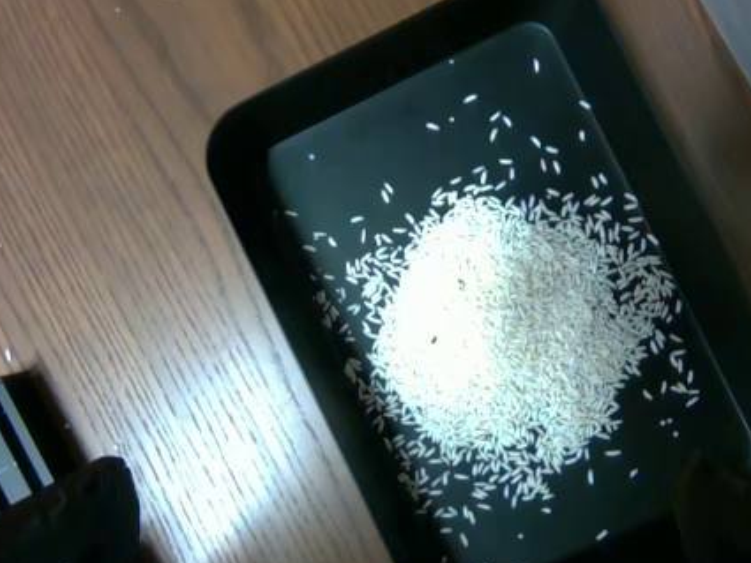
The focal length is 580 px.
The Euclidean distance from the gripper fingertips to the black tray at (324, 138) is 22.2 centimetres.
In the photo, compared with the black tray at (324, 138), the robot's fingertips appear lower.
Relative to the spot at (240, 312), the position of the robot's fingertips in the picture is lower.
